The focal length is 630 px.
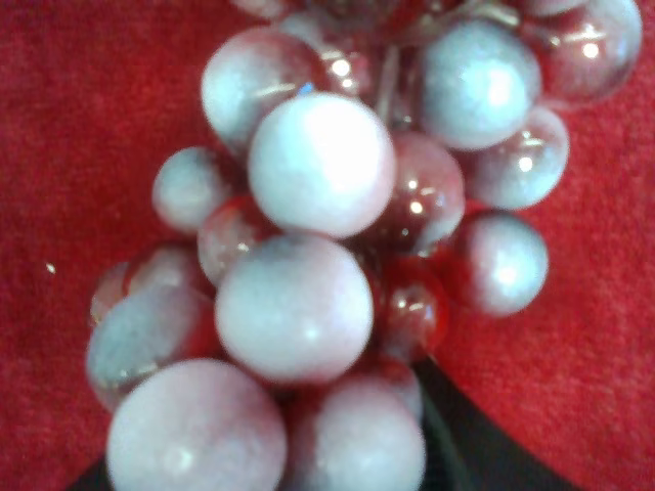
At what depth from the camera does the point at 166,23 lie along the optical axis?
0.493 ft

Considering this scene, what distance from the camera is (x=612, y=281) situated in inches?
5.83

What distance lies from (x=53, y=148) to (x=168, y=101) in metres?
0.03

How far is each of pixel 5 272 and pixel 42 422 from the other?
0.140 feet

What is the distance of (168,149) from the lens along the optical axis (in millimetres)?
156

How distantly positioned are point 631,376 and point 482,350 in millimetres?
35

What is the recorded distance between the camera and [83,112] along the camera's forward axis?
15.7cm

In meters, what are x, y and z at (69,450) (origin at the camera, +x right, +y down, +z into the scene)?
(-0.073, 0.053, 0.176)

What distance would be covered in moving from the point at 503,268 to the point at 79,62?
4.42 inches

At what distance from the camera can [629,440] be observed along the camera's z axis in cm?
15.5

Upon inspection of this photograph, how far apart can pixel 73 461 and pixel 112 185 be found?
78 millimetres

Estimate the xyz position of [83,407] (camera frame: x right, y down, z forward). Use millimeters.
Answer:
(-68, 41, 173)

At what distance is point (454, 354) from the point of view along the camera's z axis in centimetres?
15.6

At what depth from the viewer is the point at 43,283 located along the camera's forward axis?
6.58 inches

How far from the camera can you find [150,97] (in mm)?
154

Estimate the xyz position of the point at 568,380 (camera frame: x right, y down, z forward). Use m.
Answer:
(0.057, 0.030, 0.154)

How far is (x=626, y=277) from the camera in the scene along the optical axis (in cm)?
14.8

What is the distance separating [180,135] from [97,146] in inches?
0.86
